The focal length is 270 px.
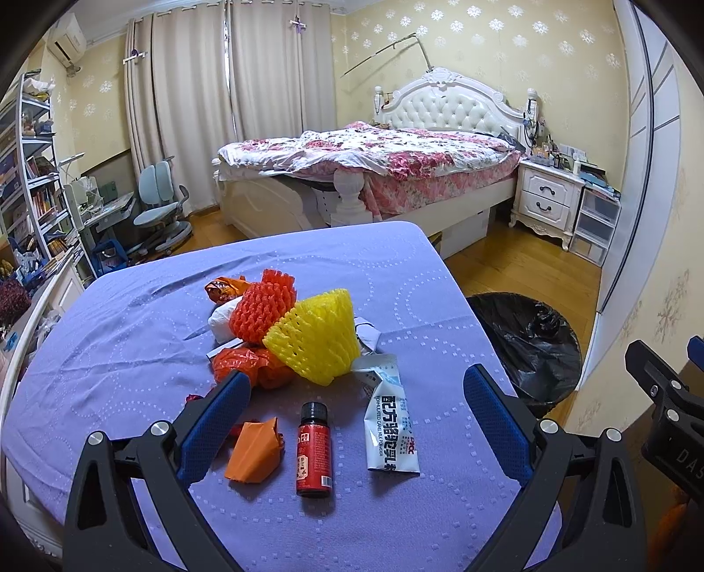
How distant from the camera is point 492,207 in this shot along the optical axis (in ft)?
5.514

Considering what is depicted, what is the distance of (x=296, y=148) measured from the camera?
3.896 feet

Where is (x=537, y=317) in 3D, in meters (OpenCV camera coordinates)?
(0.377, 0.045, 0.462)

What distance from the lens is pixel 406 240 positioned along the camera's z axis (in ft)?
1.327

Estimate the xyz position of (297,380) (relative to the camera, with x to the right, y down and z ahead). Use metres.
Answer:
(-0.050, 0.075, 0.226)

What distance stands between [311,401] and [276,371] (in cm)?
3.8

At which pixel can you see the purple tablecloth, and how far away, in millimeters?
(132, 335), 278 millimeters

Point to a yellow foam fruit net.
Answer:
[315,341]

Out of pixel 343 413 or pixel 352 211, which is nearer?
pixel 343 413

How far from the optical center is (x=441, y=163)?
3.274 feet

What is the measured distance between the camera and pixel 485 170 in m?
1.275

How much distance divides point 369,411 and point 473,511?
0.349ft

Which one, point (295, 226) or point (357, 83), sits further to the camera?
point (357, 83)

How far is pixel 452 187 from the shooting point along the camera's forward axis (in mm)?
1140

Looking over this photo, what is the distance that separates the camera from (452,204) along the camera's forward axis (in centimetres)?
121.4

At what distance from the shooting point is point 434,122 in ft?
7.288

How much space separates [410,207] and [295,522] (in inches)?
41.40

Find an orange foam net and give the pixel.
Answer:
(262, 306)

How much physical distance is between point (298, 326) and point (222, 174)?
207.3 centimetres

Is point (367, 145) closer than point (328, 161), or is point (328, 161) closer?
point (328, 161)

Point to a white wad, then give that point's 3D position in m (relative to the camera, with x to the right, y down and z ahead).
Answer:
(222, 319), at (-0.133, 0.024, 0.251)
